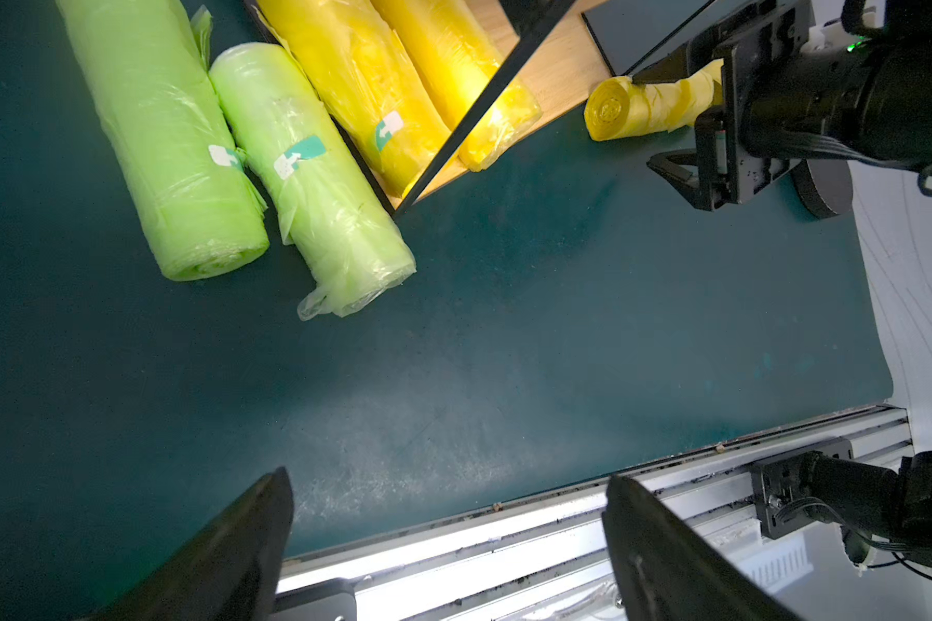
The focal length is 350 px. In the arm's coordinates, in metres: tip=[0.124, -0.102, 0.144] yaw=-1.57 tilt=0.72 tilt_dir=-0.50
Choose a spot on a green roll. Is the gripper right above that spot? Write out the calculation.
Green roll: pixel (200, 204)
Spot straight below the gripper: (364, 415)
Gap right in the image ≈ -0.085 m
Gap up in the image ≈ 0.101 m
Image right, in the arm's axes = (cos(yaw), sin(yaw)) = (cos(-1.57), sin(-1.57)) = (0.001, -1.000)
Image up, in the arm's axes = (-sin(yaw), cos(yaw)) = (1.000, 0.001)
Move = gap right * image right + gap up * image up = -0.085 * (0.001, -1.000) + 0.101 * (1.000, 0.001) = (0.101, 0.085) m
Goal = tip + move = (0.124, -0.102) + (0.101, 0.085) = (0.225, -0.017) m
Distance to move = sqrt(0.101^2 + 0.085^2) = 0.132 m
Lined up (within 0.02 m)? 0.132 >= 0.02, so no
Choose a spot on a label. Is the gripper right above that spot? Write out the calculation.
Label: pixel (307, 148)
Spot straight below the gripper: (364, 415)
Gap right in the image ≈ -0.041 m
Gap up in the image ≈ 0.136 m
Image right, in the arm's axes = (cos(yaw), sin(yaw)) = (cos(-1.57), sin(-1.57)) = (0.001, -1.000)
Image up, in the arm's axes = (-sin(yaw), cos(yaw)) = (1.000, 0.001)
Move = gap right * image right + gap up * image up = -0.041 * (0.001, -1.000) + 0.136 * (1.000, 0.001) = (0.136, 0.041) m
Goal = tip + move = (0.124, -0.102) + (0.136, 0.041) = (0.260, -0.061) m
Distance to move = sqrt(0.136^2 + 0.041^2) = 0.142 m
Lined up (within 0.02 m)? 0.142 >= 0.02, so no
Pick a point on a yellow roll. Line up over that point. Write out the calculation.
Yellow roll: pixel (456, 57)
Spot straight below the gripper: (364, 415)
Gap right in the image ≈ 0.038 m
Gap up in the image ≈ 0.201 m
Image right, in the arm's axes = (cos(yaw), sin(yaw)) = (cos(-1.57), sin(-1.57)) = (0.001, -1.000)
Image up, in the arm's axes = (-sin(yaw), cos(yaw)) = (1.000, 0.001)
Move = gap right * image right + gap up * image up = 0.038 * (0.001, -1.000) + 0.201 * (1.000, 0.001) = (0.201, -0.038) m
Goal = tip + move = (0.124, -0.102) + (0.201, -0.038) = (0.325, -0.140) m
Distance to move = sqrt(0.201^2 + (-0.038)^2) = 0.205 m
Lined up already (within 0.02 m)? 0.205 >= 0.02, so no
